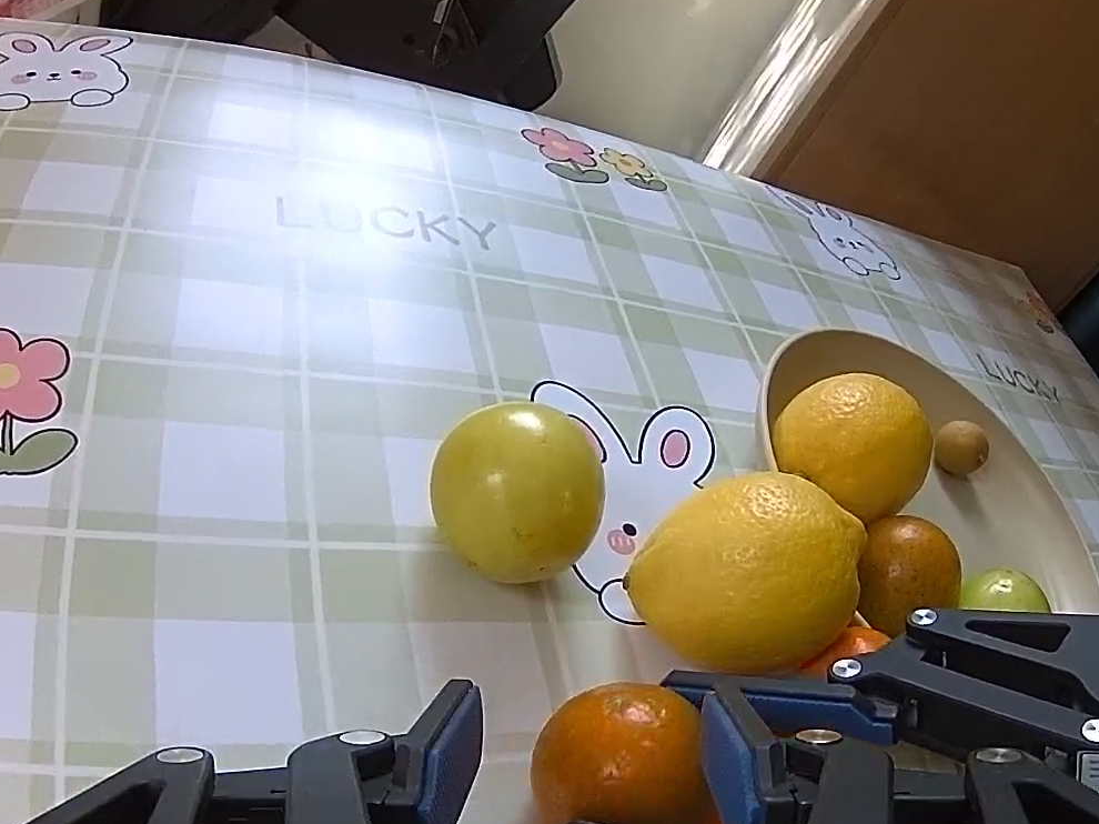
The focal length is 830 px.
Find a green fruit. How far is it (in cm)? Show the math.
Location: (514, 473)
Endpoints: (517, 402), (517, 582)
Apparent span = 582 - 402 = 180 px
Real span ≈ 4.6 cm
Distance from the camera = focal length × real span / apparent span = 830 × 4.6 / 180 = 21.2 cm
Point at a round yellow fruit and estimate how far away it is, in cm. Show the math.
Location: (743, 579)
Endpoints: (682, 656), (823, 492)
Apparent span = √((823 - 682)² + (656 - 492)²) = 216 px
Real span ≈ 5.8 cm
Distance from the camera = focal length × real span / apparent span = 830 × 5.8 / 216 = 22.3 cm
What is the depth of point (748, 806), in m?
0.108
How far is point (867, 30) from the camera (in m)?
0.568
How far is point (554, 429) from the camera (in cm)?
21.1
